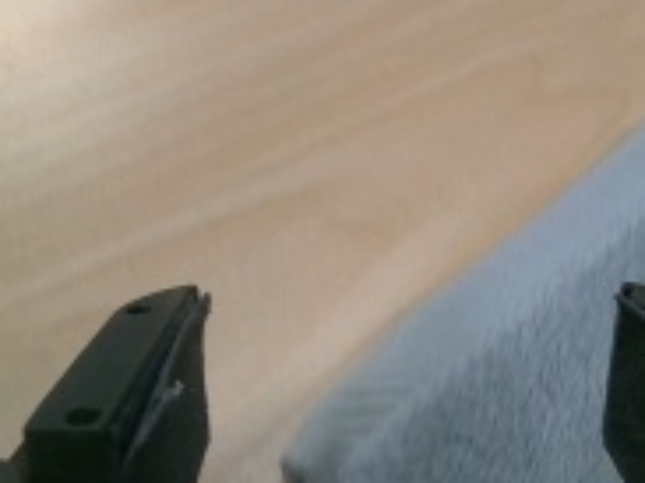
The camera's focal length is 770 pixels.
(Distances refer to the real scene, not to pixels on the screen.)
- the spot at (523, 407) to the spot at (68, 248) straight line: 8.8 cm
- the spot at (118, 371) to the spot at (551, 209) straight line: 11.7 cm
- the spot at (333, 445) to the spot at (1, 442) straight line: 5.3 cm
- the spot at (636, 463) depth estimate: 9.2 cm
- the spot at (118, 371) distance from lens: 7.8 cm
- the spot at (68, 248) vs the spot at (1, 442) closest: the spot at (1, 442)
